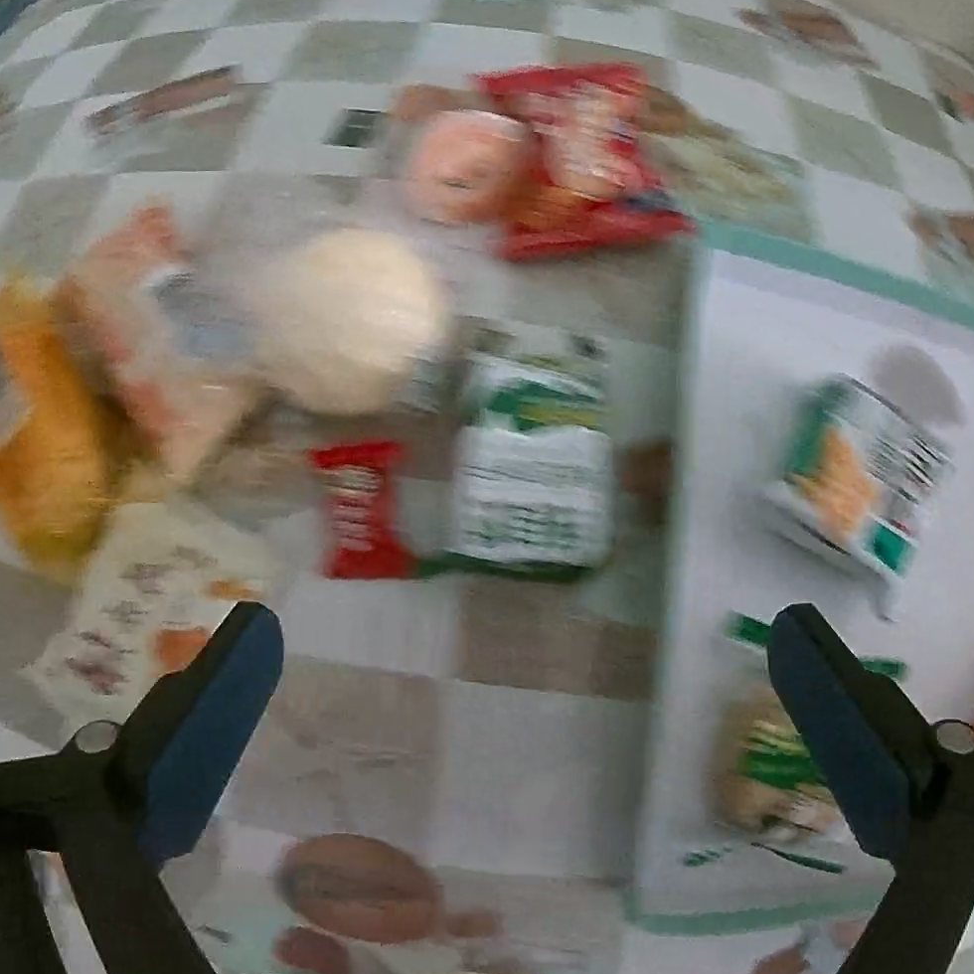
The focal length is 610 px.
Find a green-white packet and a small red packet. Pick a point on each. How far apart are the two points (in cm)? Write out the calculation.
Green-white packet: pixel (535, 472), depth ≈ 17.1 cm
Small red packet: pixel (359, 512), depth ≈ 17.4 cm
Difference across the image ≈ 5.3 cm
Depth difference = 17.4 − 17.1 = 0.3 cm
Distance = √(difference across the image² + depth difference²) = √(5.3² + 0.3²) = 5.3 cm
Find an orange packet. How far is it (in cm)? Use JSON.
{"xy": [37, 433], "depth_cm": 14.4}
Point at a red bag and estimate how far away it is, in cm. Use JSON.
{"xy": [582, 154], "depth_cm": 20.1}
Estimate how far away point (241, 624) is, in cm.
9.3
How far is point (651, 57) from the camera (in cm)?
27.7
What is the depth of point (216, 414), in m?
0.18
